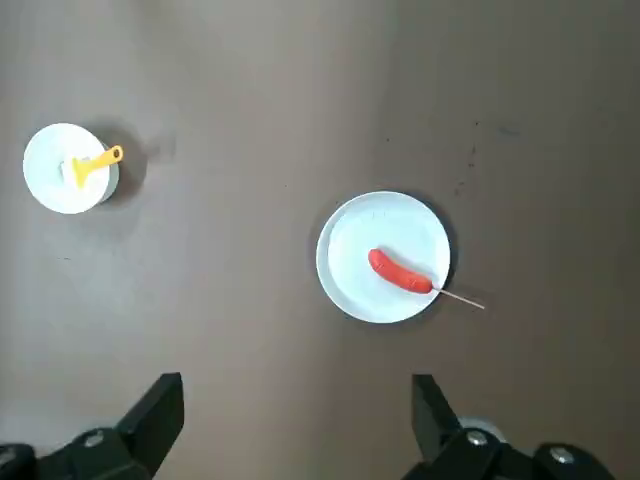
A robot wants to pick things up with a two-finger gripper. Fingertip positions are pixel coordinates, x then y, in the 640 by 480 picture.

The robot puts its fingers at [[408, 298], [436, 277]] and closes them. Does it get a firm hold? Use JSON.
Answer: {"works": true}

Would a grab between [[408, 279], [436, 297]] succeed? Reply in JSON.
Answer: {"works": false, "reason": "finger_hits_object"}

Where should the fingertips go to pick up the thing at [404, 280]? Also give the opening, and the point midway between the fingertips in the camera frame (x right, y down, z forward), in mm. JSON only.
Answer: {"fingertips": [[387, 287], [404, 258]], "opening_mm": 47, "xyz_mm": [105, 44, 544]}

